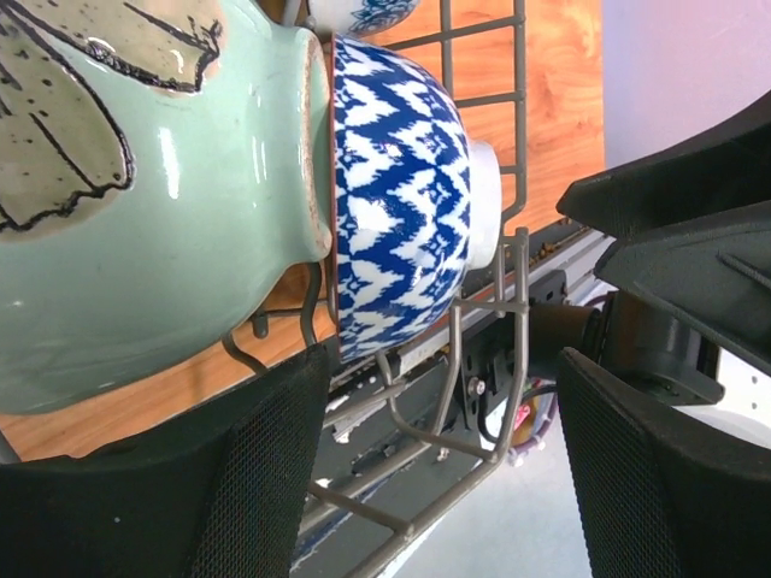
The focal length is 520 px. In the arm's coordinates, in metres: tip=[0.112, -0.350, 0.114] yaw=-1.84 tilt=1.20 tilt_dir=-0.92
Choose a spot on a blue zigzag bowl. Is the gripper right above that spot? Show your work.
Blue zigzag bowl: pixel (405, 255)
Going straight down, the gripper lands at: (357, 348)
Offset right in the picture ~ -0.004 m
Offset up in the picture ~ 0.029 m
Picture right, in the arm's axes = (cos(yaw), sin(yaw)) = (cos(-1.84), sin(-1.84)) = (-0.266, -0.964)
Picture up, in the arm's axes = (-sin(yaw), cos(yaw)) = (0.964, -0.266)
Move = offset right * picture right + offset up * picture up = -0.004 * (-0.266, -0.964) + 0.029 * (0.964, -0.266) = (0.029, -0.004) m
Goal = tip + move = (0.112, -0.350) + (0.029, -0.004) = (0.141, -0.354) m
Distance to move = sqrt(0.029**2 + (-0.004)**2) = 0.029 m
Lined up (within 0.02 m)? 0.029 >= 0.02, so no
